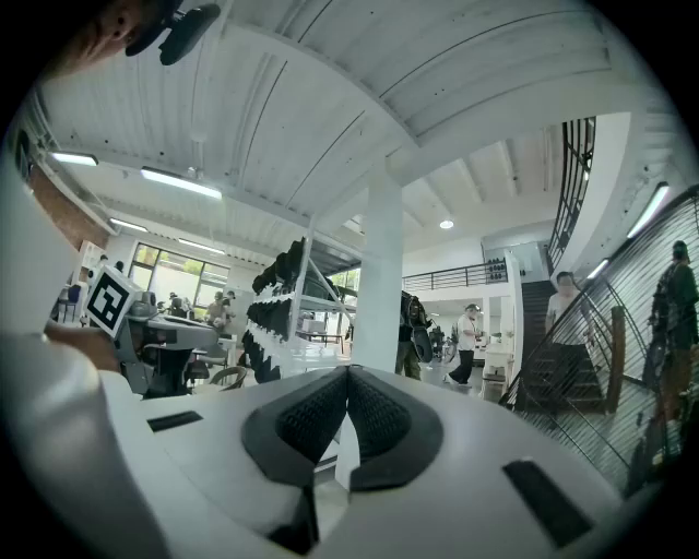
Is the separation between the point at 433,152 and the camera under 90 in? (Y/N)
Y

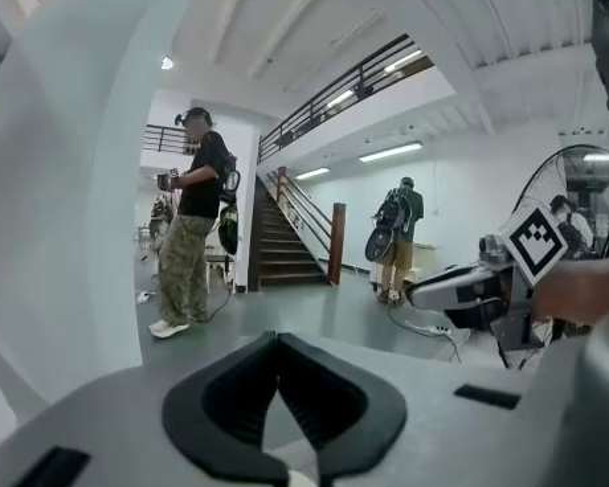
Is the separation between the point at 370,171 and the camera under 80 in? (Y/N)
N

